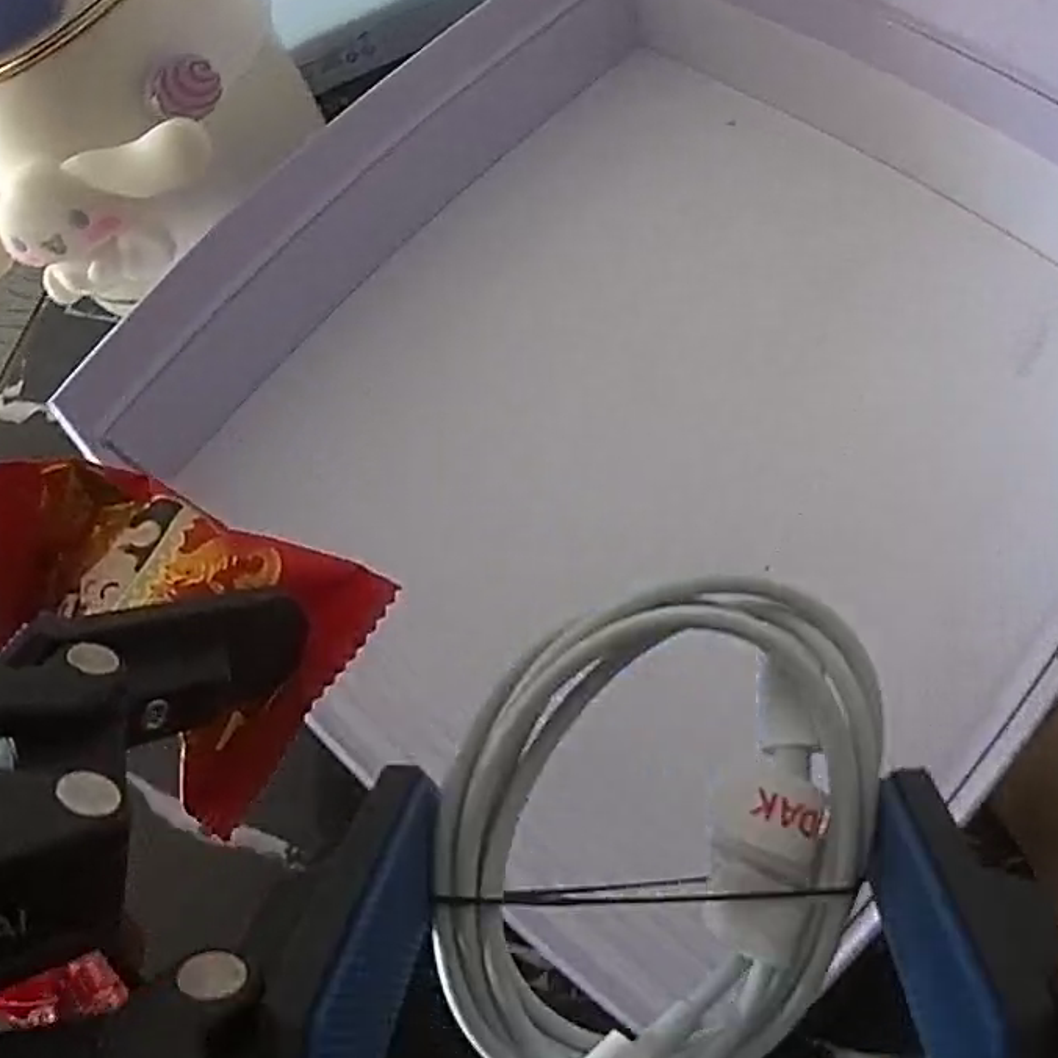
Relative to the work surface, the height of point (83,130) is 9.4 cm.
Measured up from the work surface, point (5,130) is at 10.2 cm.
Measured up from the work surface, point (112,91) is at 9.8 cm.
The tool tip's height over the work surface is 8.3 cm.
